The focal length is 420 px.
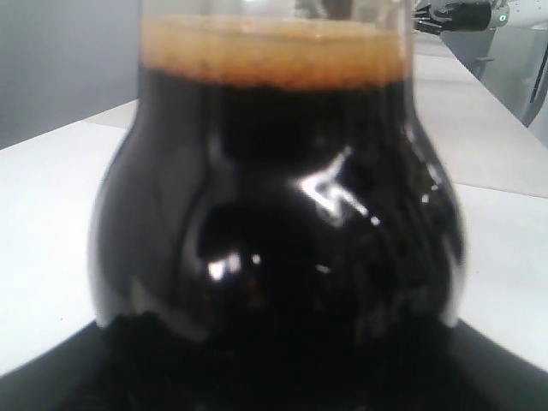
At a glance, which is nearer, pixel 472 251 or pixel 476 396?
pixel 476 396

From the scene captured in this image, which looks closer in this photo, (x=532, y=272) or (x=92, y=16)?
(x=532, y=272)

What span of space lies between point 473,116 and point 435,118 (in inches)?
3.61

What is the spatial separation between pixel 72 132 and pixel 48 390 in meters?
0.58

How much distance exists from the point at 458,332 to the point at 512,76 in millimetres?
2223

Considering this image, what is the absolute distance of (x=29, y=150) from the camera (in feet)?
1.69

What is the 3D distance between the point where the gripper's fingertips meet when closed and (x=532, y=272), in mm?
307

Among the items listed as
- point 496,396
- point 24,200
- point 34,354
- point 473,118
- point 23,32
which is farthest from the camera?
point 23,32

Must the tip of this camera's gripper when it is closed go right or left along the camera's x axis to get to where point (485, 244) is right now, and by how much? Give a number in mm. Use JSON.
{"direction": "right", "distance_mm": 188}

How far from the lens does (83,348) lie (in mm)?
77

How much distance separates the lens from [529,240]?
0.39m

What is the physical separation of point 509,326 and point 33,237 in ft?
1.19

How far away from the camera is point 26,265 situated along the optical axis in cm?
31.3

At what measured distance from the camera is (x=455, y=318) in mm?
295

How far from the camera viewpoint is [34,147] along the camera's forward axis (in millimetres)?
520

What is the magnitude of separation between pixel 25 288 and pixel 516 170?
0.55 m

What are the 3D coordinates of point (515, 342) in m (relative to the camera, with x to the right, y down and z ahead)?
(0.155, 0.099, 0.272)

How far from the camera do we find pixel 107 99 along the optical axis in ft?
4.06

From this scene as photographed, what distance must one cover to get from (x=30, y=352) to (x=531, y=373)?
257mm

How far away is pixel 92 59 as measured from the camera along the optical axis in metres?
1.16

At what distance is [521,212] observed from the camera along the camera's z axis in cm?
43.9

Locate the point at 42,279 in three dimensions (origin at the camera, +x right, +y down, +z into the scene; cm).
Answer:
(-16.2, 6.5, 30.0)

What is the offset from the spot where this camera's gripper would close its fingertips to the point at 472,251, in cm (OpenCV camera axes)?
(17.1, 2.4, 24.8)

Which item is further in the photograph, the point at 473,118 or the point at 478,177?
the point at 473,118

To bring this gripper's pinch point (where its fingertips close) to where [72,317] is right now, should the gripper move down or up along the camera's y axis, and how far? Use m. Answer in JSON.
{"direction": "down", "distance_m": 0.051}

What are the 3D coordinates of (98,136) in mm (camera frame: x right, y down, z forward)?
(-236, -68, 575)

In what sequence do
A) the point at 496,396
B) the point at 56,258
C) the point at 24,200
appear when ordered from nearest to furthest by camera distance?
the point at 496,396, the point at 56,258, the point at 24,200
